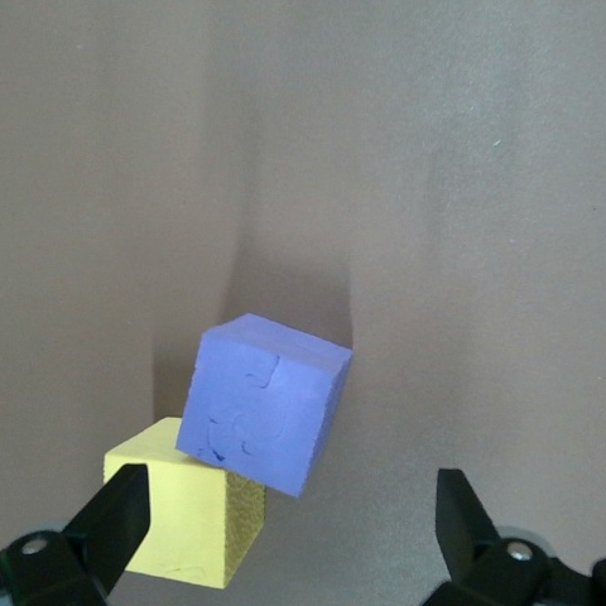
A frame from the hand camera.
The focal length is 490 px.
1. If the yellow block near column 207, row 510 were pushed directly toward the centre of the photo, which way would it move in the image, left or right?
right
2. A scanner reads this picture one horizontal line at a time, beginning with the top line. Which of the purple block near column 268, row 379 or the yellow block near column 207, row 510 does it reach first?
the purple block
